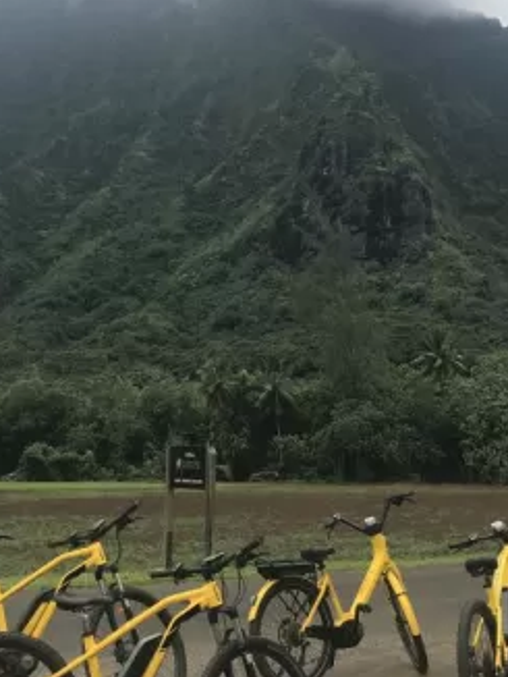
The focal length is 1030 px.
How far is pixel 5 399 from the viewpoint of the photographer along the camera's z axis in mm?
71631

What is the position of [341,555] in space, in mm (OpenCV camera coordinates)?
(1524, 3778, 18111)

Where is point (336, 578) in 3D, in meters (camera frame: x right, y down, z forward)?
(0.82, 2.35, 10.18)

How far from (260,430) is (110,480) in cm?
1130

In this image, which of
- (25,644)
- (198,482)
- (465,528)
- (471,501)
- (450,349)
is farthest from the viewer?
(450,349)

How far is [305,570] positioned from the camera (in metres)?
6.81

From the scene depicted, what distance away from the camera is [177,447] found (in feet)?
40.3

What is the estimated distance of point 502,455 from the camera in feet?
187

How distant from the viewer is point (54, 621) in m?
7.98

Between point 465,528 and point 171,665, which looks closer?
point 171,665

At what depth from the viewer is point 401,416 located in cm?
6272

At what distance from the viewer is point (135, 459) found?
71579 millimetres

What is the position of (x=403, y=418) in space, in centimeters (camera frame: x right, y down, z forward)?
(910, 486, 6279)

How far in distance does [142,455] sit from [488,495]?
3537 centimetres

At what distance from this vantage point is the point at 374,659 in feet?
25.2

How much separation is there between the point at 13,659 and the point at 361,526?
9.16 ft

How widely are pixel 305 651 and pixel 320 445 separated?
57.7m

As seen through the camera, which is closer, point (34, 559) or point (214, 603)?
point (214, 603)

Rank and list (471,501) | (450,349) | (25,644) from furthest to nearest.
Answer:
(450,349), (471,501), (25,644)

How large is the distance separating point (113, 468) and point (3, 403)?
8975 mm

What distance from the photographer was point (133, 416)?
233 feet

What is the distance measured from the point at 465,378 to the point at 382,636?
6061 cm

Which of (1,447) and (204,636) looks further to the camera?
(1,447)
